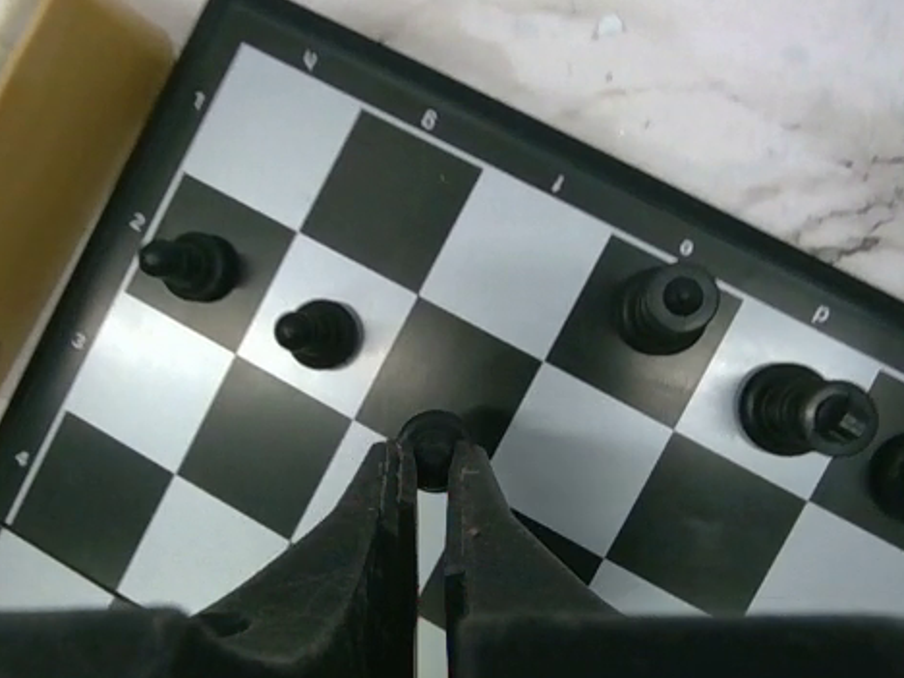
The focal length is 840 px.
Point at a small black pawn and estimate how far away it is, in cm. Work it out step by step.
Position in the image: (315, 331)
Edges: (317, 300), (317, 367)
Size in pixels = 367 − 300 = 67 px
True size ≈ 1.5 cm
Distance from the camera = focal length × true size ÷ size in pixels = 840 × 1.5 ÷ 67 = 18.8 cm
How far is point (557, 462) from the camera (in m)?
0.184
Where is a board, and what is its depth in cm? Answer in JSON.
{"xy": [402, 201], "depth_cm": 18.9}
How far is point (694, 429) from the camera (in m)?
0.180
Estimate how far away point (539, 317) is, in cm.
18.5
